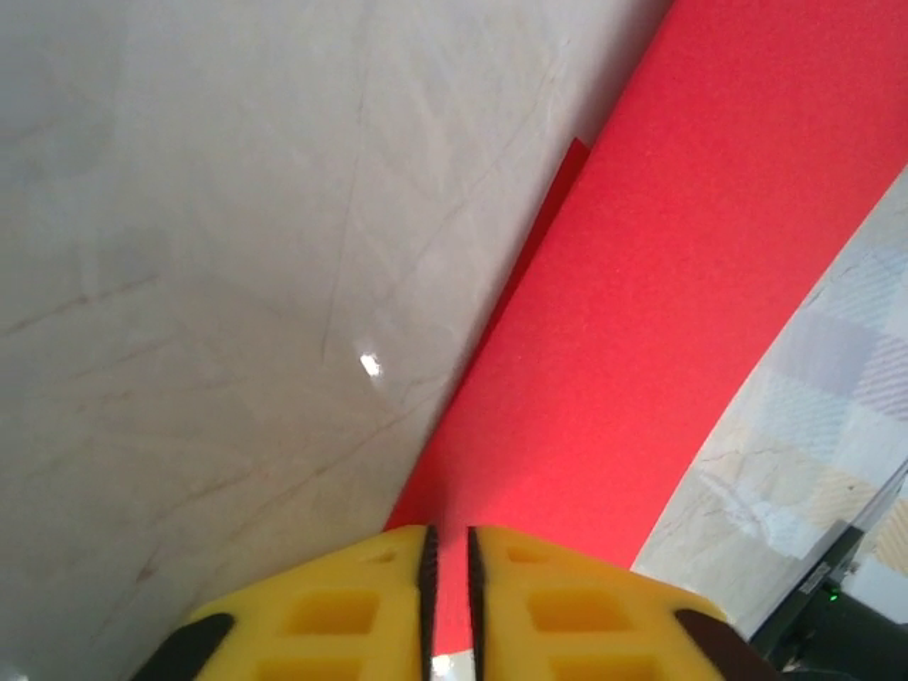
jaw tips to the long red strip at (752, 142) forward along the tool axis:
0.05 m
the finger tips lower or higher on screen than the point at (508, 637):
higher
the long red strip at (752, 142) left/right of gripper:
right
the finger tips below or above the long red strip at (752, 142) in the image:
below
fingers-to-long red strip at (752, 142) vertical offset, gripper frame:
up 0.06 m
